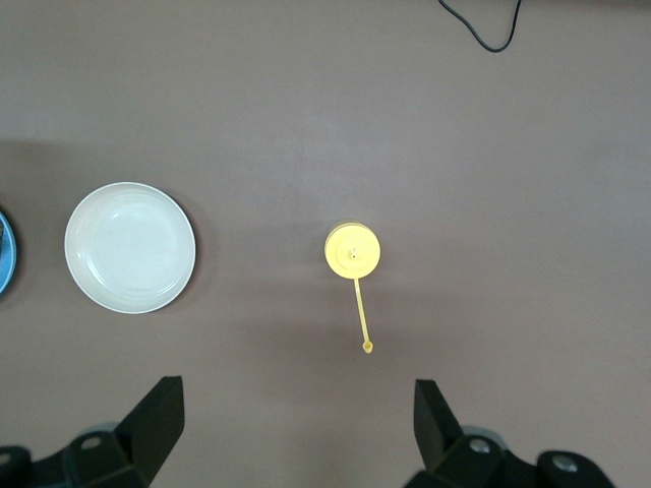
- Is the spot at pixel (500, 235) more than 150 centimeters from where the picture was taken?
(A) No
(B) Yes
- (A)
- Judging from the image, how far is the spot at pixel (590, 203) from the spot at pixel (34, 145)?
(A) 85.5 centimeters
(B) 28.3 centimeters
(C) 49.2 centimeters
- (A)
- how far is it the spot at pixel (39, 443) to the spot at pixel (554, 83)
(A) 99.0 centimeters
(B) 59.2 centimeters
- (A)
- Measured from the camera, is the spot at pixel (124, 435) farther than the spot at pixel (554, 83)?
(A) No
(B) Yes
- (A)
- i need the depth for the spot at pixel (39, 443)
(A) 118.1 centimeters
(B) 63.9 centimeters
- (B)
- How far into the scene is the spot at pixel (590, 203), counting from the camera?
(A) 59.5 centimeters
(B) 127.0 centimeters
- (A)
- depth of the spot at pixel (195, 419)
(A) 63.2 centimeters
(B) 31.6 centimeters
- (A)
